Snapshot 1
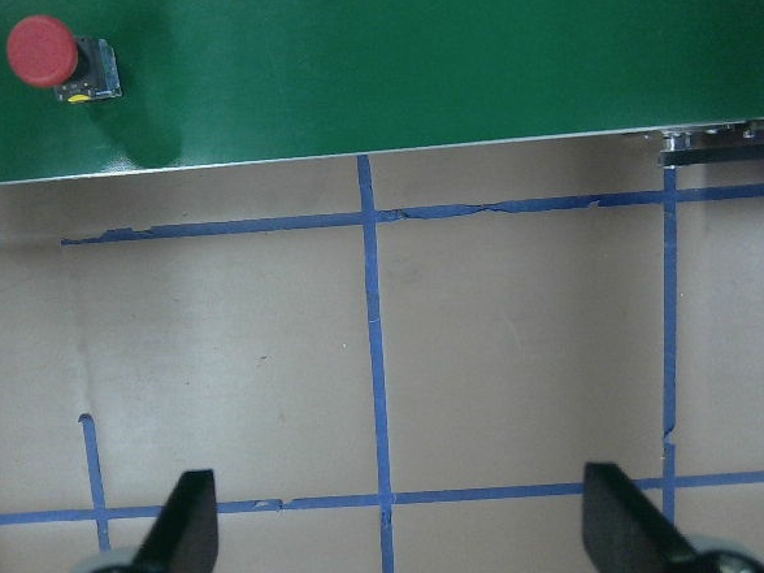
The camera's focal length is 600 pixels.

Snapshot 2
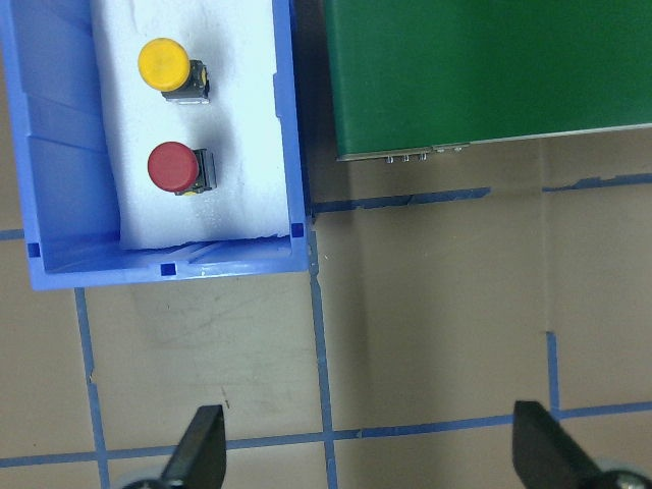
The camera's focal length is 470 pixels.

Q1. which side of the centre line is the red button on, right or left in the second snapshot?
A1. left

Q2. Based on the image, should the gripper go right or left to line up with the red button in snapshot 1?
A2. left

